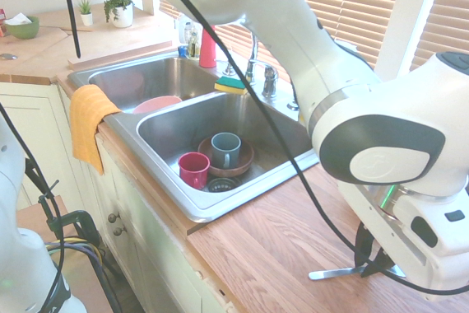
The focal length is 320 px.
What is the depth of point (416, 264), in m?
0.373
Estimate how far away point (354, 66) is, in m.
0.351
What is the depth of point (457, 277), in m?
0.336
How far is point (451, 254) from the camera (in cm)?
32.0
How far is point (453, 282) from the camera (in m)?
0.339
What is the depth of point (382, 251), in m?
0.438
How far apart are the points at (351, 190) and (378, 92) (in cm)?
21.5
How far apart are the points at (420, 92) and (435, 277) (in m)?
0.204
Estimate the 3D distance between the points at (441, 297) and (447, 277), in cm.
3.6
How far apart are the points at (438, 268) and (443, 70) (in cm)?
20.4
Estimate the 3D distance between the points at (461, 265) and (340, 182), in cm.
18.6
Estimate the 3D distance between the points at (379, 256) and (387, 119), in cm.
25.2
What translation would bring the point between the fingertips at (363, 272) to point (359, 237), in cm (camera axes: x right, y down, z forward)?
-1.7, -6.0, -2.1
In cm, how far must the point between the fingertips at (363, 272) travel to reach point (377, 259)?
6.6
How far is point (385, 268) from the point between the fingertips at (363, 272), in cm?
6.7
